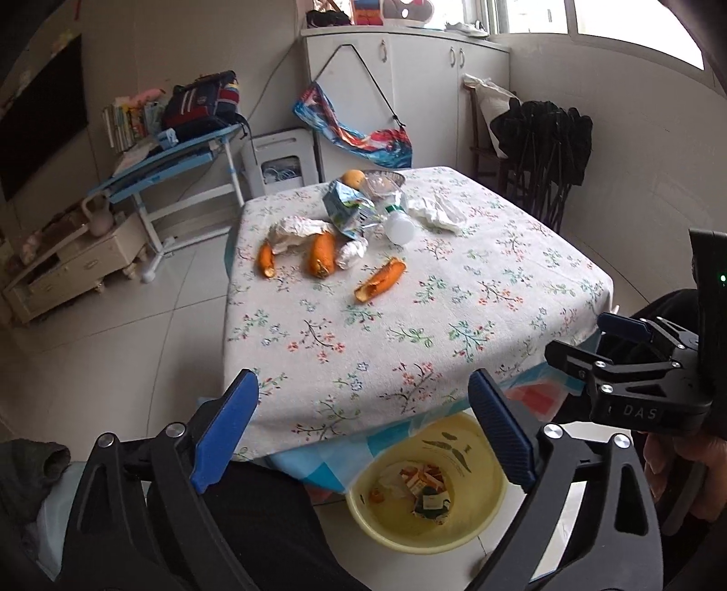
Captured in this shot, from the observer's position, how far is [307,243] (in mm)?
398

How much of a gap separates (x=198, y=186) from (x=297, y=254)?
1.365m

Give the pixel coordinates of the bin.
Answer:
(473, 532)

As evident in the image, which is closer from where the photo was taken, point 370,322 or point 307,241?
point 370,322

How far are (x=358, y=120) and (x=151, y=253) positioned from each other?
1386 millimetres

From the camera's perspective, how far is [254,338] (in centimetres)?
26.4

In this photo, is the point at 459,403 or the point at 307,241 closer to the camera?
the point at 459,403

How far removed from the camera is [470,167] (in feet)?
4.885

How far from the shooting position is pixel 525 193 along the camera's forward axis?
4.013 ft

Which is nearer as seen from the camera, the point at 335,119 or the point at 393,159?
the point at 335,119

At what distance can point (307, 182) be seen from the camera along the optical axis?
52.35 inches

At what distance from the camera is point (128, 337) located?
0.864 metres

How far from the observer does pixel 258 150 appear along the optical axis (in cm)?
114.6

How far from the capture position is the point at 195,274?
1.139m

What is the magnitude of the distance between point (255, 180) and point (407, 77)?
3.071 feet

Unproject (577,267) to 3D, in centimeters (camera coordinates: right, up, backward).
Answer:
(29.6, 3.8, -30.0)

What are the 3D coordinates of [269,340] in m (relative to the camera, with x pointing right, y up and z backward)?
(-0.090, -0.045, -0.261)

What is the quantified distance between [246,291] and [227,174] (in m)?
1.322
